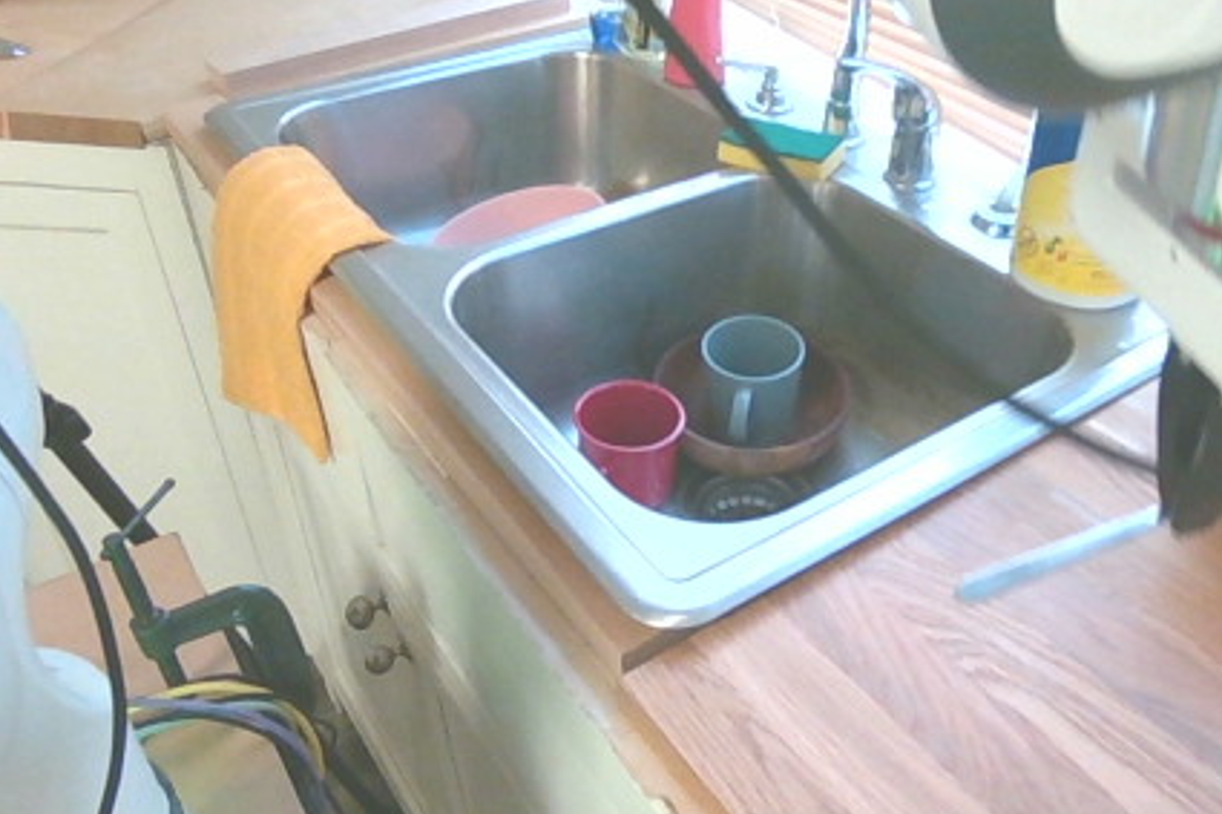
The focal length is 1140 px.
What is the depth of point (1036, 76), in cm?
29.1
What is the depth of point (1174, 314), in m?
0.449
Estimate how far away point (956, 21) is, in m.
0.289
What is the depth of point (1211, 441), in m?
0.446
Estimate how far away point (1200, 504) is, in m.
0.469
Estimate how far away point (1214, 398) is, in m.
0.437
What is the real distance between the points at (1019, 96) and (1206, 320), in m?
0.162
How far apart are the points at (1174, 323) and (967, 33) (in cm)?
21.3
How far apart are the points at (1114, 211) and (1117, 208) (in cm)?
0.3
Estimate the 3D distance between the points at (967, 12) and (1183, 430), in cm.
25.1
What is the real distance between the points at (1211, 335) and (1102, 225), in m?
0.075
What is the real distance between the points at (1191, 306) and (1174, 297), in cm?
1.1
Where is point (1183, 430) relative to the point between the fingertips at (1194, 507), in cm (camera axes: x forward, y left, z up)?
-2.8, 1.7, 3.5
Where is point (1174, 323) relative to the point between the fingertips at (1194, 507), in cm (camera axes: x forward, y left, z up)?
-4.2, 2.7, 7.8
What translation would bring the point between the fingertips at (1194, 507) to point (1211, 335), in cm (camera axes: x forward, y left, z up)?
-7.7, 2.8, 7.3
